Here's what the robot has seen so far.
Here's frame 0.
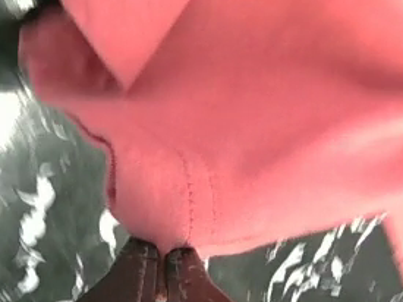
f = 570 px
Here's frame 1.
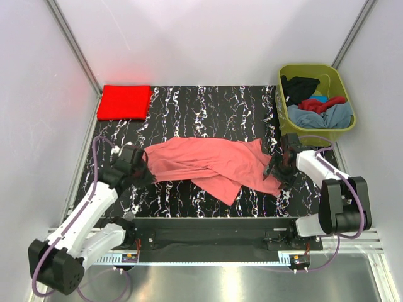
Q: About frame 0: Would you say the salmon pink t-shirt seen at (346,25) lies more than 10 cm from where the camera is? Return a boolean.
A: True
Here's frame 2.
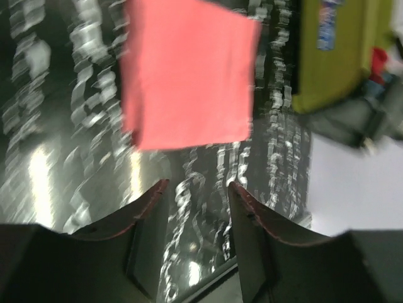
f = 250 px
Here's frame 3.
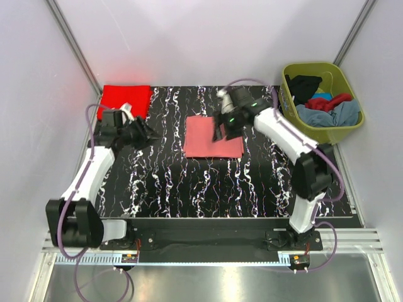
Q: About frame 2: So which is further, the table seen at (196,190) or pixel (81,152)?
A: The table seen at (196,190)
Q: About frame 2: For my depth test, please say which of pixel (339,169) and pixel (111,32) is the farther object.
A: Pixel (339,169)
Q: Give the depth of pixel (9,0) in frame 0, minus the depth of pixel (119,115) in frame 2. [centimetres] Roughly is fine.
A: -11 cm
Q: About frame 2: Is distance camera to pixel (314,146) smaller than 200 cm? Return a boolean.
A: True
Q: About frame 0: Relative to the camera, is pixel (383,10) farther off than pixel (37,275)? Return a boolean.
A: False
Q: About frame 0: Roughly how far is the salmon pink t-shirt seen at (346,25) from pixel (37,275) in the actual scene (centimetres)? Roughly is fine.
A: Approx. 16 cm
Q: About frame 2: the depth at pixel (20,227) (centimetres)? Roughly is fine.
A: Approx. 3 cm
